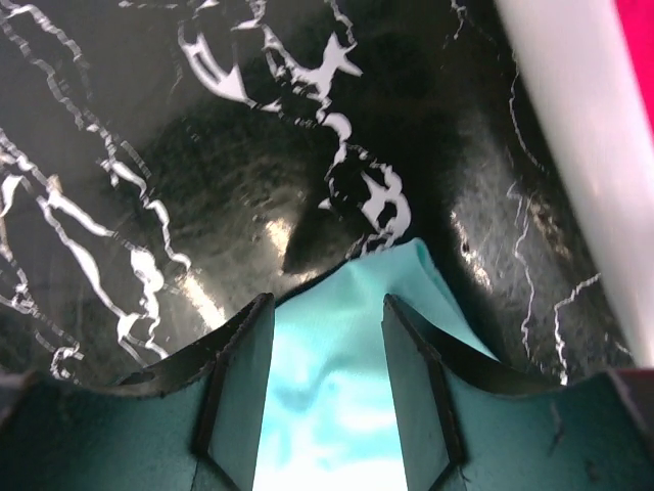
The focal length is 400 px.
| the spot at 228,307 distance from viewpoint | 0.17 metres |
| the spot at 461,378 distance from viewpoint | 0.07 metres |
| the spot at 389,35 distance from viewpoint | 0.12 metres |
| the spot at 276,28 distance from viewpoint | 0.13 metres |
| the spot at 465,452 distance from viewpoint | 0.06 metres |
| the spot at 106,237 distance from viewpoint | 0.17 metres |
